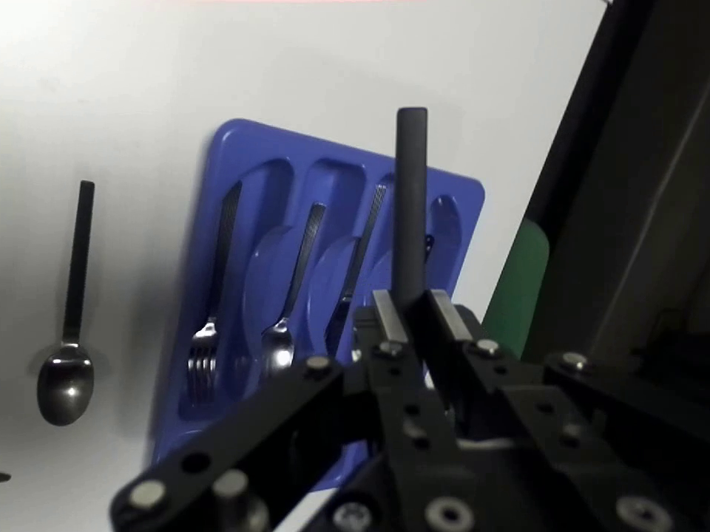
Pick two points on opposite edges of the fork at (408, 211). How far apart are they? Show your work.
Real span ≈ 6.3 cm
Edge pixels: (408, 308), (410, 107)
Span in pixels = √((410 - 408)² + (308 - 107)²) = 201 px
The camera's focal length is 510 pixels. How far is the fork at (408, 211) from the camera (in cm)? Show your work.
Distance from the camera = focal length × real span / span in pixels = 510 × 6.3 / 201 = 16.0 cm
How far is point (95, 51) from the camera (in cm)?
34.2
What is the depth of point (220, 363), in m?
0.47
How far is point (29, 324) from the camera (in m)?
0.38
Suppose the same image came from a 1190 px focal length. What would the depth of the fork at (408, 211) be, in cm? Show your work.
Distance from the camera = focal length × real span / span in pixels = 1190 × 6.3 / 201 = 37.3 cm
